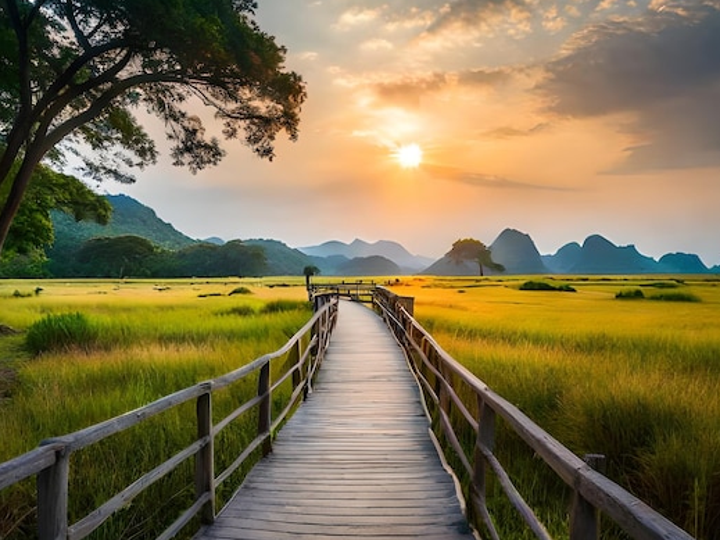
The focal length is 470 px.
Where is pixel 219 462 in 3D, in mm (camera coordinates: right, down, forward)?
(-1654, 2279, 5638)

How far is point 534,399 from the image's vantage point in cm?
747

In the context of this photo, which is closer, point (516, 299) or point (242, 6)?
point (242, 6)

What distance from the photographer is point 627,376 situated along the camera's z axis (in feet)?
24.8

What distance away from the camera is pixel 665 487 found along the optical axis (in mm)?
4559

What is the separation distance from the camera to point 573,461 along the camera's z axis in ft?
7.35

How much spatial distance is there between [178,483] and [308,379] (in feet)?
14.0

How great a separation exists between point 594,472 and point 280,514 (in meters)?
2.90

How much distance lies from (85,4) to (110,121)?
6.79 m

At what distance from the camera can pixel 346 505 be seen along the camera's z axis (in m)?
4.26

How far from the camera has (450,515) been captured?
13.3 feet

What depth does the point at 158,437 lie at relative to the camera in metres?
5.79

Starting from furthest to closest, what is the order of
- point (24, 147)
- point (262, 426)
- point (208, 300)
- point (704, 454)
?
point (208, 300)
point (24, 147)
point (262, 426)
point (704, 454)

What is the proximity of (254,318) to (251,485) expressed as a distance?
15522mm

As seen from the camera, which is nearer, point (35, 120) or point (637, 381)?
point (637, 381)

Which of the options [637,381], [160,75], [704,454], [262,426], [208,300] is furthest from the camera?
[208,300]

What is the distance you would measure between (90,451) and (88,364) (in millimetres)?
5680

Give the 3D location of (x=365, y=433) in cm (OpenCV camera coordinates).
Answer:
(8, 226, 656)

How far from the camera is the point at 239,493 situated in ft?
15.0

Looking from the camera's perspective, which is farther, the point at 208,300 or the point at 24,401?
the point at 208,300

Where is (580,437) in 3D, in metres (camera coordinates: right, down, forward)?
(2.72, 2.07, 5.82)

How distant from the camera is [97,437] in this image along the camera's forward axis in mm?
2623

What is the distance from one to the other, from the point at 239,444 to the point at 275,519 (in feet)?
6.85
